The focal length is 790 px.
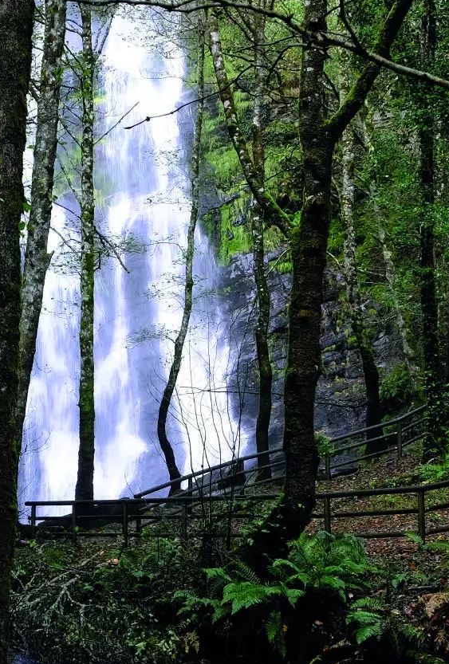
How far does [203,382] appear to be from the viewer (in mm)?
26006

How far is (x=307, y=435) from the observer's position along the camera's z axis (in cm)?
893

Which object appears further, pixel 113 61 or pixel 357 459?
pixel 113 61

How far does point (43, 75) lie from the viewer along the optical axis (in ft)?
40.4

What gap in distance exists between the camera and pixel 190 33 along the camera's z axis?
23411 millimetres

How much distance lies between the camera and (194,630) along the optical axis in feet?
31.7

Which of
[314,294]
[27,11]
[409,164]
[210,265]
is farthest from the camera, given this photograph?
[210,265]

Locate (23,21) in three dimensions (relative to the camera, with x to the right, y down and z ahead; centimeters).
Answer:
(-118, -181, 466)

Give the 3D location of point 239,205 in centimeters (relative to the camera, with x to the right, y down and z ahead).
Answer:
(51, -437, 2755)

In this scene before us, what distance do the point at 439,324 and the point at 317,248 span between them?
44.2 ft

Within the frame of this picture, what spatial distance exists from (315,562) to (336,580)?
516 millimetres

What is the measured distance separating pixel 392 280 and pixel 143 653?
1158cm

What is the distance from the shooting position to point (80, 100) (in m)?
15.7

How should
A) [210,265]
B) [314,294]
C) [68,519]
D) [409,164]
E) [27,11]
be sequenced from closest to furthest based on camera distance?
[27,11] → [314,294] → [68,519] → [409,164] → [210,265]

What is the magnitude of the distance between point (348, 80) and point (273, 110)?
7573mm

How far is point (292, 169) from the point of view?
22305mm

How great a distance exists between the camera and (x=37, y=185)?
12403 mm

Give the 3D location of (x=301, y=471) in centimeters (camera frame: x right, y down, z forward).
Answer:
(87, 159, 900)

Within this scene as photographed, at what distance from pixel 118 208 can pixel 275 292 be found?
7.73 metres

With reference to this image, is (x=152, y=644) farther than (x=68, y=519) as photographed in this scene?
No

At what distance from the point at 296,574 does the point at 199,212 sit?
854 inches

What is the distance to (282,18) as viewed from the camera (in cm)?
222
